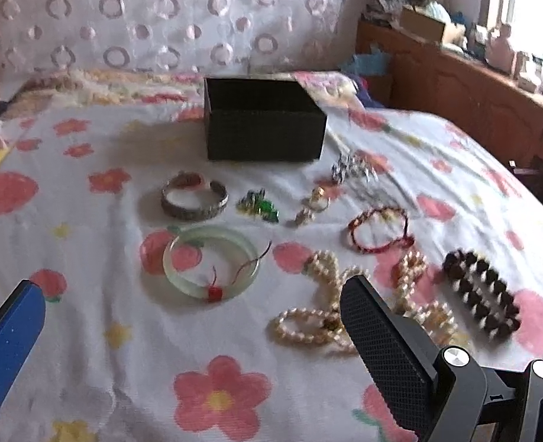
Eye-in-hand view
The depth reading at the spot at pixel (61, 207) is 11 inches.
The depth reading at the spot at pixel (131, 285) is 9 inches.
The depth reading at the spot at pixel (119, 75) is 51 inches.
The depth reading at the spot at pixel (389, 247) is 12 inches.
